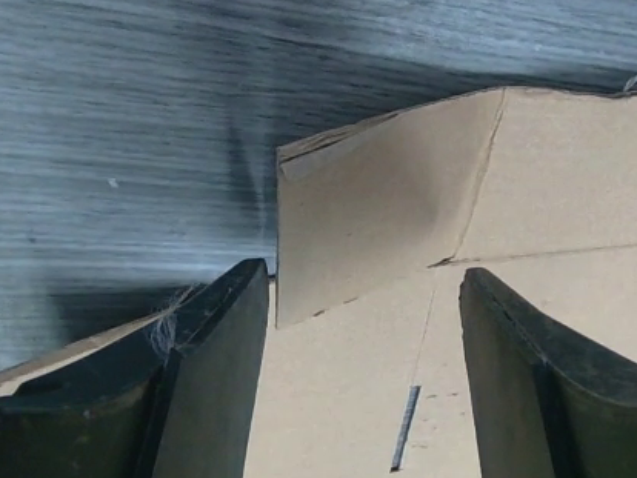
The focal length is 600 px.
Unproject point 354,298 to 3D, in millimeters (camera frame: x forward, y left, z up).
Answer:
(183, -11, -18)

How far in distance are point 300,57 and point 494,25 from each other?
45 millimetres

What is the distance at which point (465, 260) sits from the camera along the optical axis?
18.3 cm

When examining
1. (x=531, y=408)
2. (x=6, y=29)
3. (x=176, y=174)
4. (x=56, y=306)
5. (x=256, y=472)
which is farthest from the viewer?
(x=256, y=472)

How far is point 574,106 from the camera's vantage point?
147 millimetres

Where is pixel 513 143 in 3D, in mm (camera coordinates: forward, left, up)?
(153, -51, 25)

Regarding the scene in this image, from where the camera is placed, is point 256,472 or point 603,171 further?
point 256,472

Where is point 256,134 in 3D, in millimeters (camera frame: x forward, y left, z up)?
(140, 14, 24)

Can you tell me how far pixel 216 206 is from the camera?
0.499ft

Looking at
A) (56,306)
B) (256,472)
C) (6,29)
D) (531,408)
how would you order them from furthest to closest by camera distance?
(256,472) → (56,306) → (6,29) → (531,408)

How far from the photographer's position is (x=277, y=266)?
0.162 metres

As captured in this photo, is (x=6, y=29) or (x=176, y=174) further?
(x=176, y=174)

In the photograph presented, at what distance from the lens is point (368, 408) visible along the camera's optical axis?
22.4cm

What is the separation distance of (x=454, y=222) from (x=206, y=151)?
7.3cm

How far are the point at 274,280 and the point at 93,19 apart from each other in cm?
8.3

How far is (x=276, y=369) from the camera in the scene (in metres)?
0.198

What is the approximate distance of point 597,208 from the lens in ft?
0.574

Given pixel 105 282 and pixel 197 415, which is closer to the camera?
pixel 197 415

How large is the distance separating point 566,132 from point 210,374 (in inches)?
4.35

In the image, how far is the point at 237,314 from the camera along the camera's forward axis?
11.9 centimetres

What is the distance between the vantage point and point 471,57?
0.446 ft

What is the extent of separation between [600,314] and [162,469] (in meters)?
0.181

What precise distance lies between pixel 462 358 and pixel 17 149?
0.520ft
